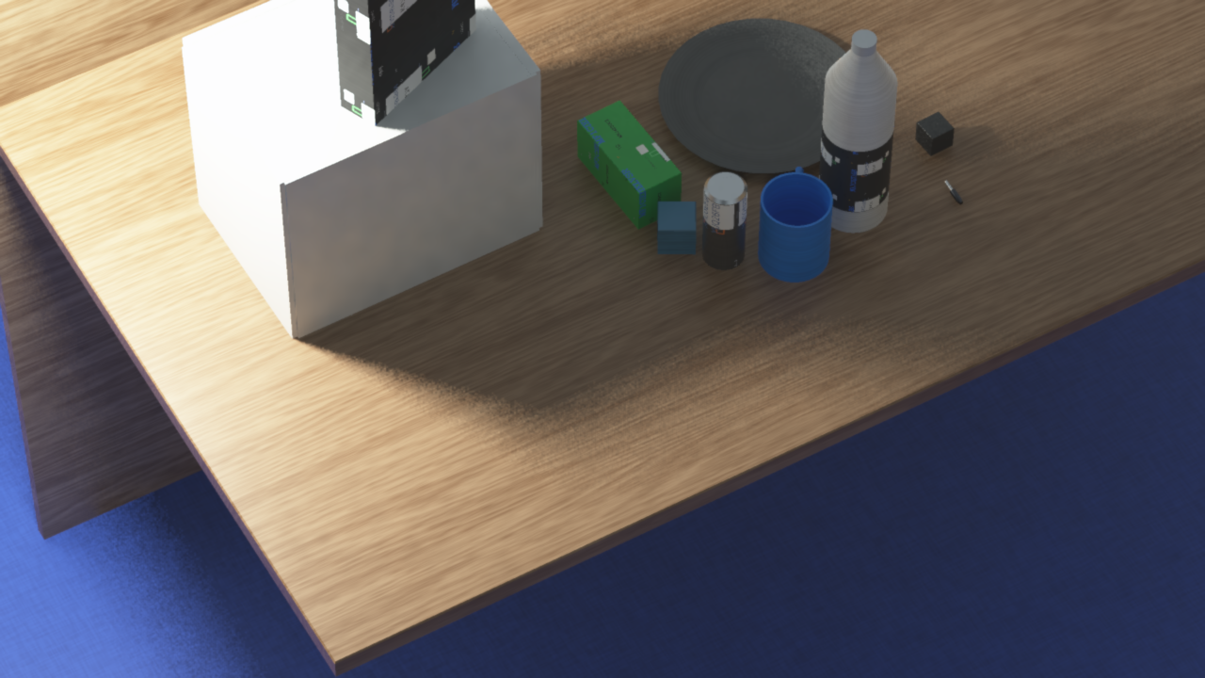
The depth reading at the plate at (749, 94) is 18.5 feet.
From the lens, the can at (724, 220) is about 17.7 feet away.
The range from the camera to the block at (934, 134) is 18.2 feet.
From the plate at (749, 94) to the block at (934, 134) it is 0.8 feet.
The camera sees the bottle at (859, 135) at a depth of 17.6 feet.
